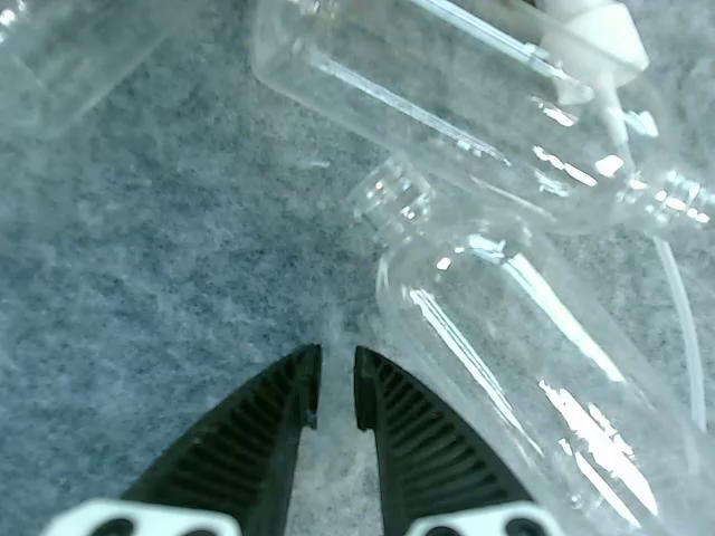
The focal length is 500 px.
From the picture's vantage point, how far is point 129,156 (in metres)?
0.125

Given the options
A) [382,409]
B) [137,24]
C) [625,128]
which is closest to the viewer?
[382,409]

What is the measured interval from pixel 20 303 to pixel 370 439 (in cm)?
9.1

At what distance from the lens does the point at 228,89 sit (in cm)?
13.1

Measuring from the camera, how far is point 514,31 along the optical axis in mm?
145

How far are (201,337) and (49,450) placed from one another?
43 mm

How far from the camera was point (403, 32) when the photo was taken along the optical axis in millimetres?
140

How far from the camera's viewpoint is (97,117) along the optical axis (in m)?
0.125

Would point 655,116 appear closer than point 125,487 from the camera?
No

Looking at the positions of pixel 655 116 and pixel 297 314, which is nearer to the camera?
pixel 297 314

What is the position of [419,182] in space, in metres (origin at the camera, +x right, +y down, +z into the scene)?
(0.013, -0.024, 0.138)

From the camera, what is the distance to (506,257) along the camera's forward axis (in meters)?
0.141

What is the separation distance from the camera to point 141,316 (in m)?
0.123

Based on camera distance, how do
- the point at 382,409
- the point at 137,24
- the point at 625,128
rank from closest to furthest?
the point at 382,409 < the point at 137,24 < the point at 625,128

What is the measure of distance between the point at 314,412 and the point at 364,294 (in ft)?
0.111

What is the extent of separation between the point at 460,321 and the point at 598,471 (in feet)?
0.178

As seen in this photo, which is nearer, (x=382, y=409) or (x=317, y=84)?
(x=382, y=409)

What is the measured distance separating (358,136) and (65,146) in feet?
0.237

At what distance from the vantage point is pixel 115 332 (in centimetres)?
12.2

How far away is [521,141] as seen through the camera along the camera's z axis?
0.471 feet

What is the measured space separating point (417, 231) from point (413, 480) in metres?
0.069

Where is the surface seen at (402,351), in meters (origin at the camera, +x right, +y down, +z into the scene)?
(0.009, 0.022, 0.135)

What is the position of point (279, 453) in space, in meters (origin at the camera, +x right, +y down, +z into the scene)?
(-0.017, 0.034, 0.092)
